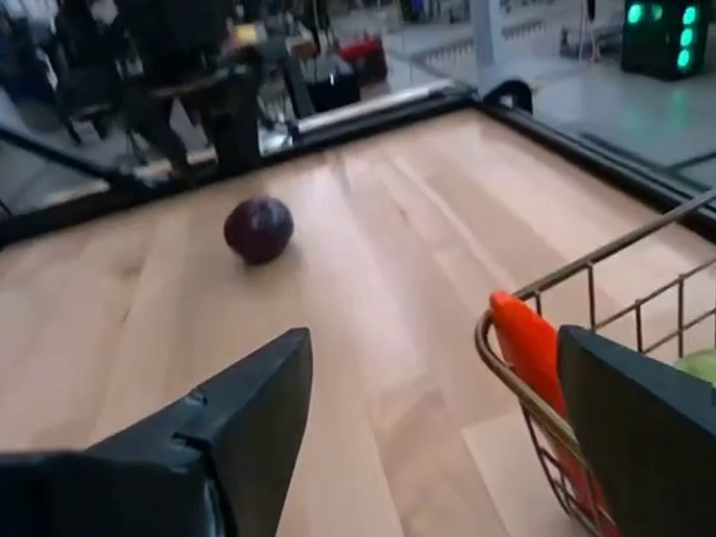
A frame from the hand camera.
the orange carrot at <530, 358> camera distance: 0.160 meters.
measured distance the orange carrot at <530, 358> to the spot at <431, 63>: 4.733 meters.
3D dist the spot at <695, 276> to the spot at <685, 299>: 0.028 meters.
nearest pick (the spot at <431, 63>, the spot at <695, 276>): The spot at <695, 276>.
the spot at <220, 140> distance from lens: 0.706 meters.
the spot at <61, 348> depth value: 0.453 meters.
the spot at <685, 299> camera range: 0.313 meters.
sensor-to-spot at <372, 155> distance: 0.675 meters.
